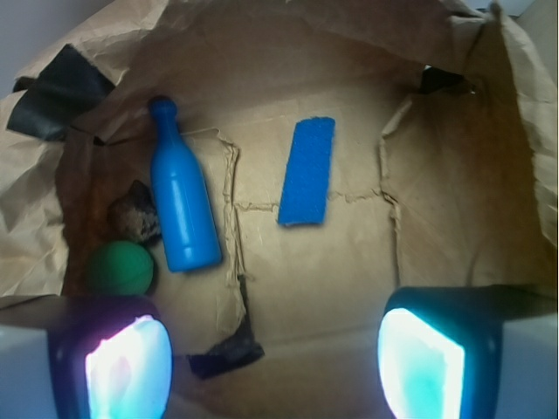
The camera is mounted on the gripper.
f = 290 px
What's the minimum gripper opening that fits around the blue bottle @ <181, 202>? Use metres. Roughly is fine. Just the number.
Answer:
0.03
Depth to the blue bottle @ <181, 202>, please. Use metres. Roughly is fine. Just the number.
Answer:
0.17
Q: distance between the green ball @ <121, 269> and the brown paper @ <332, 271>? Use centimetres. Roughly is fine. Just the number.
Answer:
13
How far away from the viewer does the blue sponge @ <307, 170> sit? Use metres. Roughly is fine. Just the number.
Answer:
0.18
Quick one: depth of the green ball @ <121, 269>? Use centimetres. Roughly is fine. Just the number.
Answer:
17
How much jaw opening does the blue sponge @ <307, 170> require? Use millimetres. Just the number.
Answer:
27
